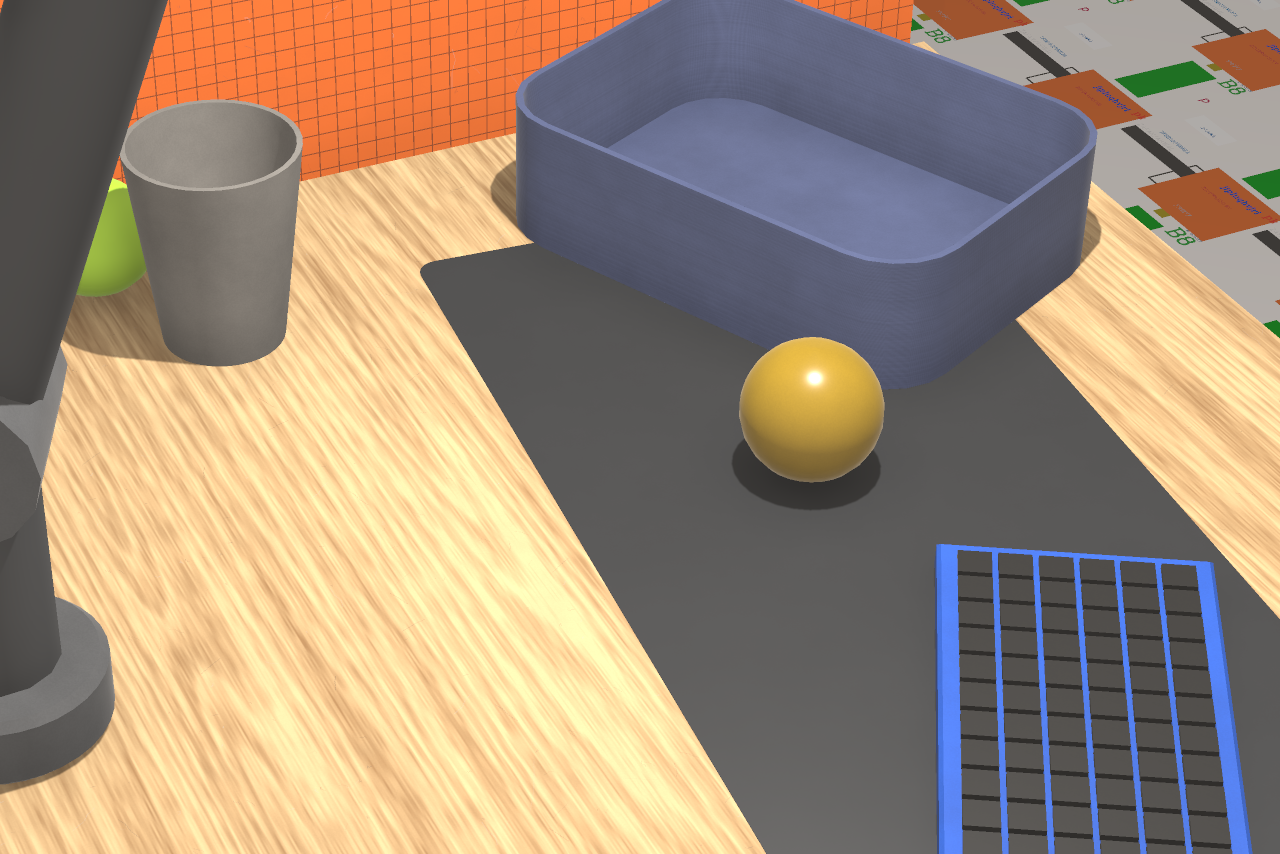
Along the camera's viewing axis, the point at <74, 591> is 134 centimetres out.
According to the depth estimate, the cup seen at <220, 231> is 143 centimetres from the camera.
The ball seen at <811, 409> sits 138 centimetres from the camera.
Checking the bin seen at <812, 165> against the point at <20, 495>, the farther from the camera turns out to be the bin seen at <812, 165>.
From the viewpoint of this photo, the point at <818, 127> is 170 centimetres away.
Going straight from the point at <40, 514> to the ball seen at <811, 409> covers 38 centimetres.
